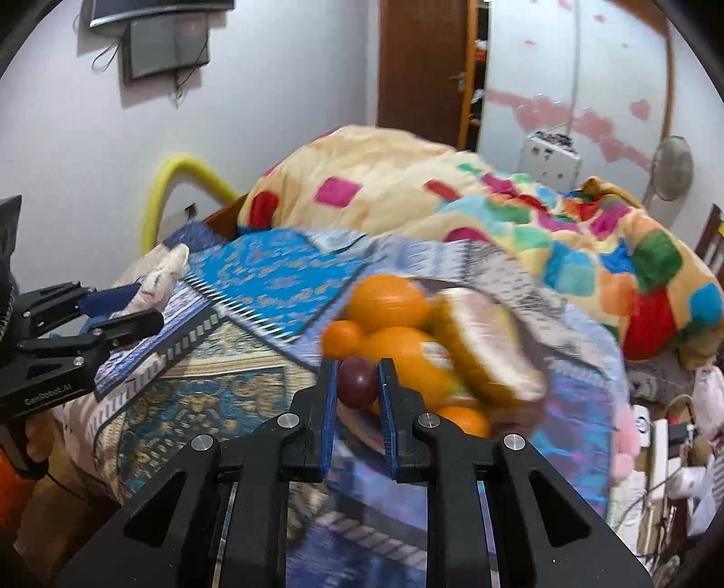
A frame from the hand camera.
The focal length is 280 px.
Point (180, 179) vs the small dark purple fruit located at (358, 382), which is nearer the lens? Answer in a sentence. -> Between point (180, 179) and the small dark purple fruit located at (358, 382), the one more in the foreground is the small dark purple fruit located at (358, 382).
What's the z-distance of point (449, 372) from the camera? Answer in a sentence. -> From the viewpoint of this photo, point (449, 372) is 15.8 centimeters away.
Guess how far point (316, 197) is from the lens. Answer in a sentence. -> The depth of point (316, 197) is 57.9 centimeters.
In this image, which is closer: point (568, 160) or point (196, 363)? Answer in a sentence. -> Measured from the camera, the closer of point (568, 160) and point (196, 363) is point (196, 363).
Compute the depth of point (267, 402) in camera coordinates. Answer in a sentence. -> Point (267, 402) lies at roughly 19.8 centimeters from the camera.
